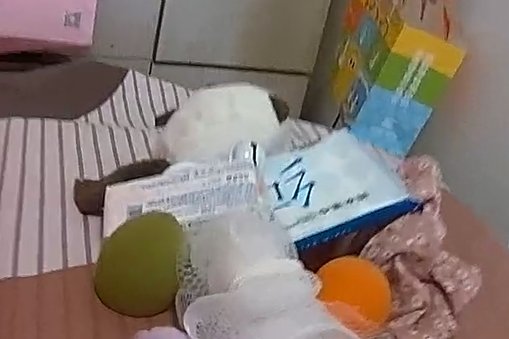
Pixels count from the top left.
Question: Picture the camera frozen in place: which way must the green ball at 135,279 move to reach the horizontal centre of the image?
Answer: right

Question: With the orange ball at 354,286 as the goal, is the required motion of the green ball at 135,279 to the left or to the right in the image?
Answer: right

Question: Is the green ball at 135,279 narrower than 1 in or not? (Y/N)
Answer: N

